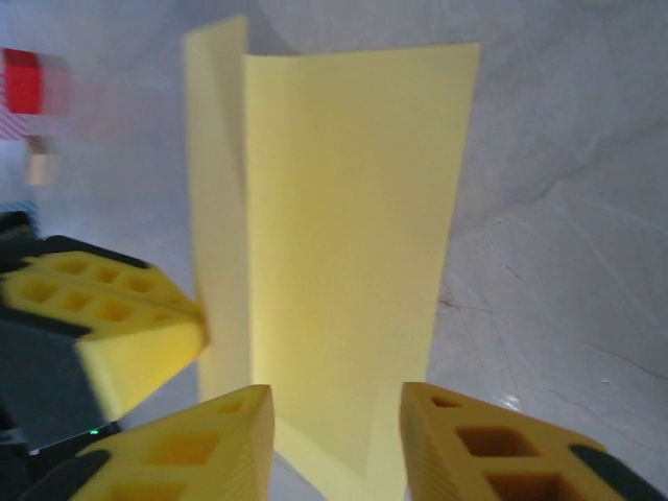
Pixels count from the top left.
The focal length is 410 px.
How far does the hand need to go straight ahead to be even with the yellow paper sheet at column 356, row 136? About 0.079 meters.
How big is the sideways gap from the hand to the yellow paper sheet at column 356, row 136, and which way? 0.008 meters right.
In camera terms, does the TCP go up or down to point at the yellow paper sheet at column 356, row 136? Up.
